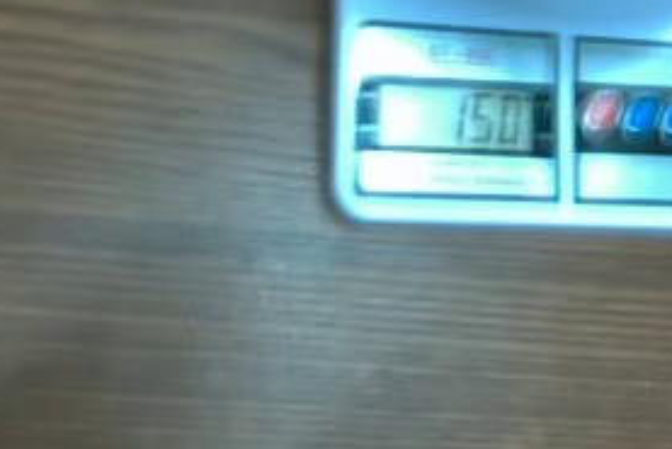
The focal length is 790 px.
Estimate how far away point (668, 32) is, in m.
0.27
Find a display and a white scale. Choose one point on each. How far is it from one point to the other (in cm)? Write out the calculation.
Display: pixel (435, 117), depth ≈ 25.2 cm
White scale: pixel (554, 91), depth ≈ 26.0 cm
Offset in the image plane ≈ 4.1 cm
Depth offset = 26.0 - 25.2 = 0.8 cm
Distance = √(offset in the image plane² + depth offset²) = √(4.1² + 0.8²) = 4.2 cm
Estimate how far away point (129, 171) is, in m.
0.25
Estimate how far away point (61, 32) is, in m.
0.26
